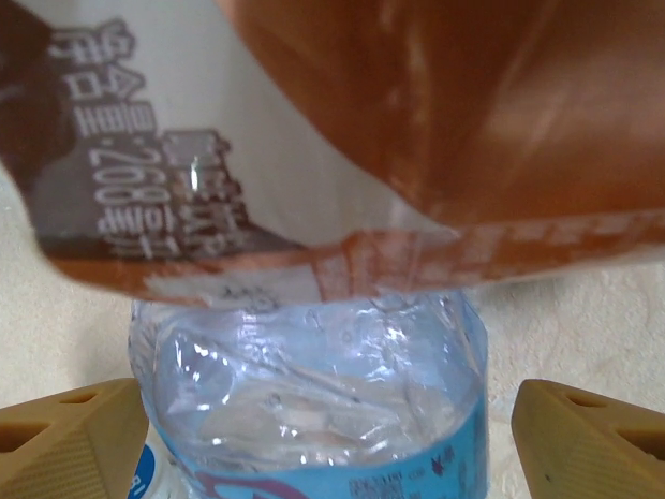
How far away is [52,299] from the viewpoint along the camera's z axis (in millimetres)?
124

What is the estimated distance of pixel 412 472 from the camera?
6.5cm

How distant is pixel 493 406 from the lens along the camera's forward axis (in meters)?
0.127

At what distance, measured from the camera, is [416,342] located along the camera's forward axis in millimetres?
70

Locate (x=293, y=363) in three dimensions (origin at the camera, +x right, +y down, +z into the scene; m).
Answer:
(-0.007, 0.019, 0.071)

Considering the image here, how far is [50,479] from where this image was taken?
6.4 centimetres

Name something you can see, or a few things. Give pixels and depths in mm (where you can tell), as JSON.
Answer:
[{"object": "orange-labelled bottle", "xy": [415, 120]}, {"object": "light blue label", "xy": [415, 481], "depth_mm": 66}]

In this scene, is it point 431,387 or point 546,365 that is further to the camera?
point 546,365

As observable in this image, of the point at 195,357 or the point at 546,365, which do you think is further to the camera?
the point at 546,365

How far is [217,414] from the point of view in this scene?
0.070m

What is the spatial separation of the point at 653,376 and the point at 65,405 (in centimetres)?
14.0

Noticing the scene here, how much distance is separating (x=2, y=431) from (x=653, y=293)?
13.7cm

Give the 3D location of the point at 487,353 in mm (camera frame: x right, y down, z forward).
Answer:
(42, 28, 116)

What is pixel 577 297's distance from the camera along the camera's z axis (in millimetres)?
103

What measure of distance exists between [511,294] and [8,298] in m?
0.144

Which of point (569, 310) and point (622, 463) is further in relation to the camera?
point (569, 310)

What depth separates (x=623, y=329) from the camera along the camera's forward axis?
0.106 metres

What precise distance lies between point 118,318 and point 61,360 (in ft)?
0.112
